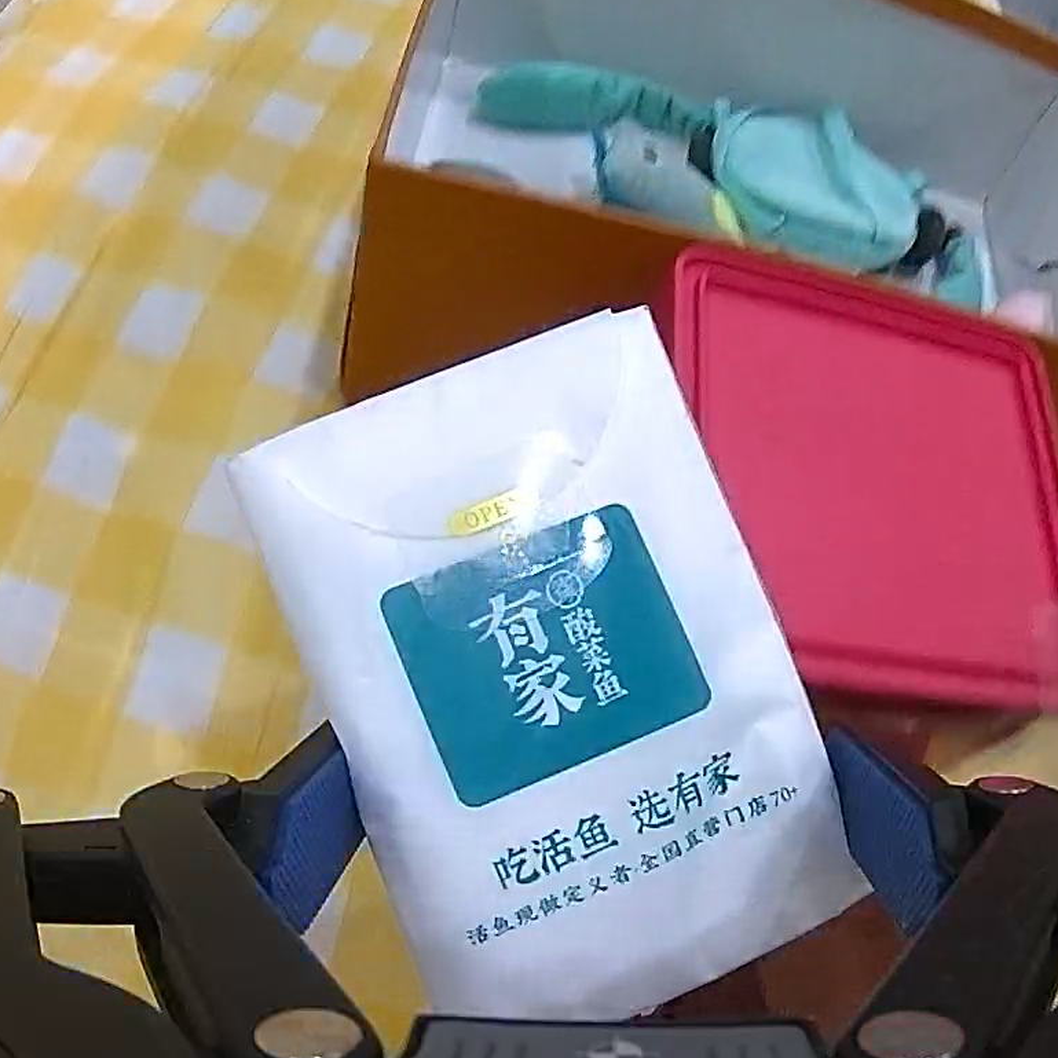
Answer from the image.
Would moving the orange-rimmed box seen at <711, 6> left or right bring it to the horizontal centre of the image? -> Left.
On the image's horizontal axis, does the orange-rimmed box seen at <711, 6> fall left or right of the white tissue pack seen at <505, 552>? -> Right.
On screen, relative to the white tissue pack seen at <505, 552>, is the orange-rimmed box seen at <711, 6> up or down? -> Up.
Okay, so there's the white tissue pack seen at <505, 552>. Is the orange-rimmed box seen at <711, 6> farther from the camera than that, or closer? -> Farther.
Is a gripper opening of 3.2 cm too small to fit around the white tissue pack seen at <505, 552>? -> Yep.
